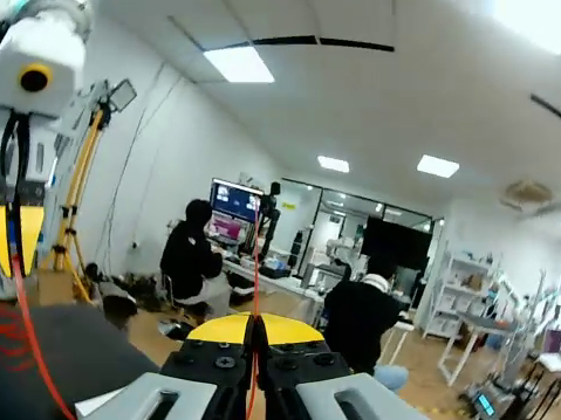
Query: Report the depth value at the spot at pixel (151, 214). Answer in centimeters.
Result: Approx. 273.4cm
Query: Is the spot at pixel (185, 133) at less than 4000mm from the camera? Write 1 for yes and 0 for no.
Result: 1
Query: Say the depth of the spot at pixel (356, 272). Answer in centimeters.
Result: Approx. 283.8cm
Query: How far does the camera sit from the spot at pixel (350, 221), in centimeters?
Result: Approx. 522.8cm
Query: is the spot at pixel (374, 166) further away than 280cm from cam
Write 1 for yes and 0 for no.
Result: 1
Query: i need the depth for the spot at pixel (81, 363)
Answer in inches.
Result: Approx. 12.8in
